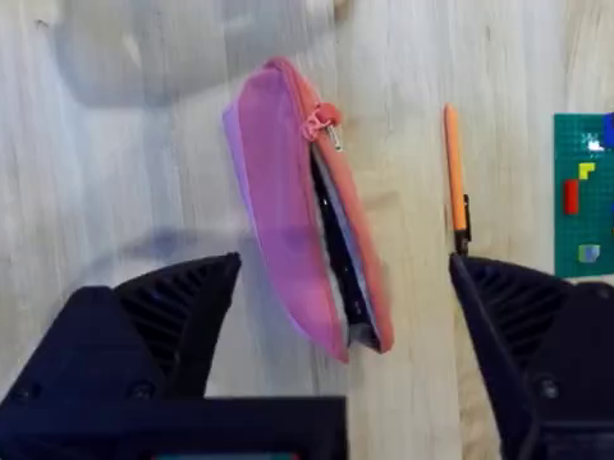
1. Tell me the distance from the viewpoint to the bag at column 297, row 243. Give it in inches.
Approximately 12.6 inches.
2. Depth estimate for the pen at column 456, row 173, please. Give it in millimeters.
Depth: 412 millimeters.
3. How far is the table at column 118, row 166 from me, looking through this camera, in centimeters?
Close to 36.8 centimeters.
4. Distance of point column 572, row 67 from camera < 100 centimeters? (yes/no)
Yes.
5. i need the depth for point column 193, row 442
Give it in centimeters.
Point column 193, row 442 sits about 9.9 centimeters away.
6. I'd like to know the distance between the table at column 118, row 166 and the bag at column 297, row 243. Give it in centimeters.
It's about 15.7 centimeters.
